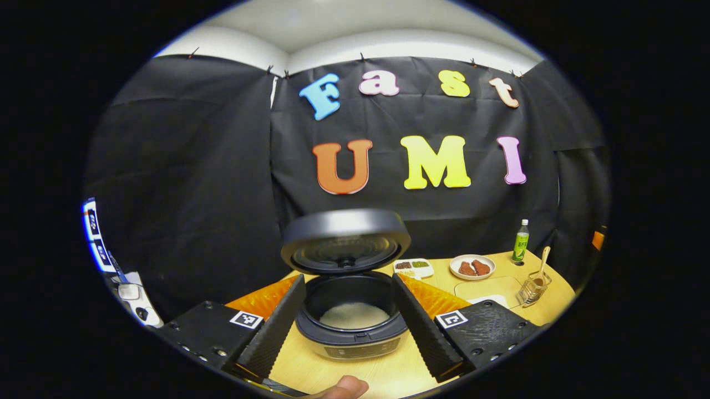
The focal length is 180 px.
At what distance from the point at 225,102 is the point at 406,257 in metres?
1.323

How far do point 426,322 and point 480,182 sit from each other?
886 millimetres

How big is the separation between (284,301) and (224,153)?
0.871 m

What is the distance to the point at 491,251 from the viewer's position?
27.73 inches

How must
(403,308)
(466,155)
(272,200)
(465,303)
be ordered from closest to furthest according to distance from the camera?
(465,303) < (403,308) < (466,155) < (272,200)

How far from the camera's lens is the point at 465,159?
72.5 centimetres

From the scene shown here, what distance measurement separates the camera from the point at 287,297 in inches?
3.92

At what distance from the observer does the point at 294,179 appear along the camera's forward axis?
894 millimetres

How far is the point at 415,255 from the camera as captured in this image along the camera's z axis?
0.826 meters

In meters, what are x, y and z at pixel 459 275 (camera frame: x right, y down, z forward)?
(0.381, 0.301, 0.505)

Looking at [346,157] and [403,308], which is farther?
[346,157]

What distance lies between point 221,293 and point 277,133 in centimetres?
103.8

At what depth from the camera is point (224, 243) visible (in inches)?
25.99

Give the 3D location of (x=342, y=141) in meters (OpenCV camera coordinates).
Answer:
(-0.057, -0.347, 0.844)

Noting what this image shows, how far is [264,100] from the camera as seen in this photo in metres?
0.799

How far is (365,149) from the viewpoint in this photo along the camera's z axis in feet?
2.711

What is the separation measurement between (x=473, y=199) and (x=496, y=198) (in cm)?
14.2

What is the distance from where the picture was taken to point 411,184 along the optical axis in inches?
31.38

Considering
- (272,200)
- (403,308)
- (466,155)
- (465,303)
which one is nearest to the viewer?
(465,303)

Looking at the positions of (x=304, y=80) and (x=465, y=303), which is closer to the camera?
(x=465, y=303)

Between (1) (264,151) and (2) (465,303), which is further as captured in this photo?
(1) (264,151)

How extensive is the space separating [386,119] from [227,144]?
80.6 cm

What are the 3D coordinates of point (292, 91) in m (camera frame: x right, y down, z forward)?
(-0.385, -0.786, 0.864)
